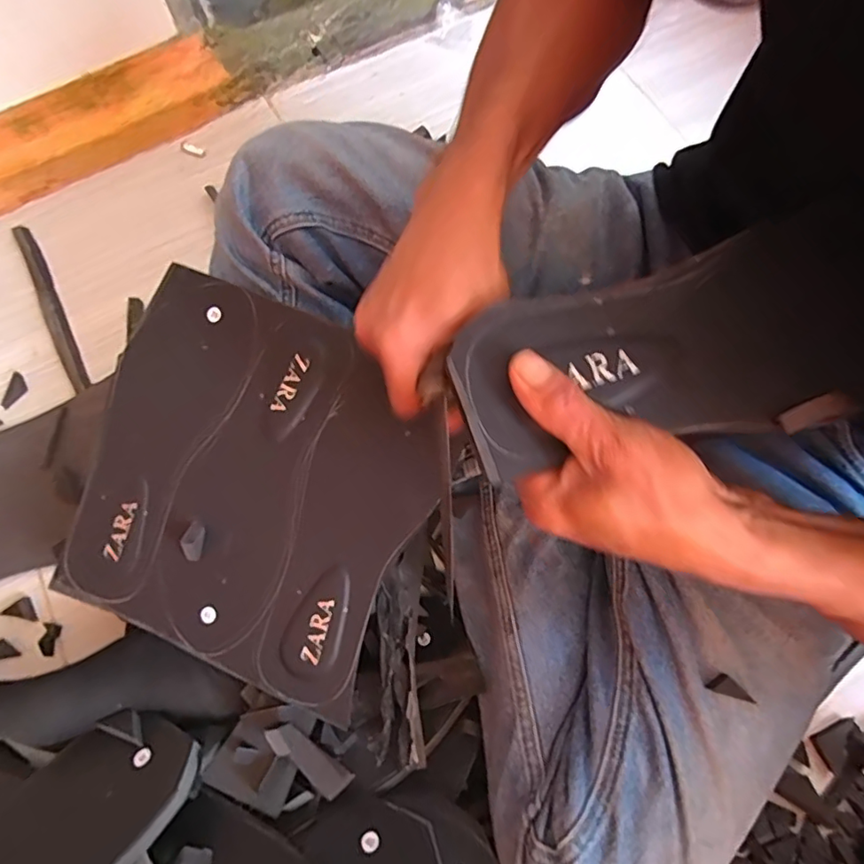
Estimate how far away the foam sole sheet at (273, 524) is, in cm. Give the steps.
Endpoints: (326, 320), (189, 653)
Actual size ≈ 26.6 cm
Apparent size = sqrt((326 - 189)^2 + (653 - 320)^2) = 360 px
Focal length ≈ 540 px
Depth = focal length * actual size / apparent size = 540 * 26.6 / 360 = 39.9 cm
